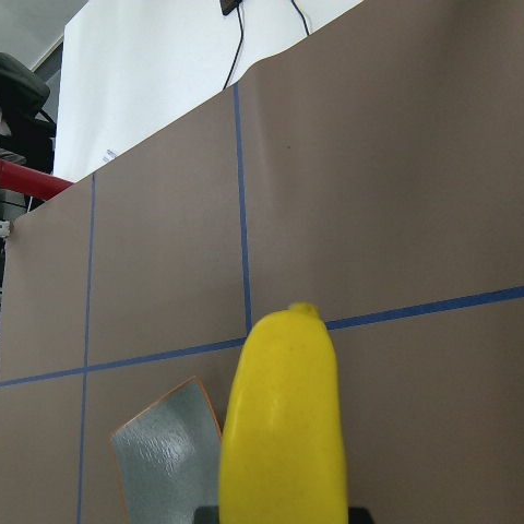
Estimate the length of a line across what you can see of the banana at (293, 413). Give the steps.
True size ≈ 3.4 cm
Edges: (227, 413), (338, 413)
Size in the image = 338 - 227 = 111 px
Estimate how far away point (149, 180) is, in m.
0.898
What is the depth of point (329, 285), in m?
0.596
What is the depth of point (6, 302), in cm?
121.8
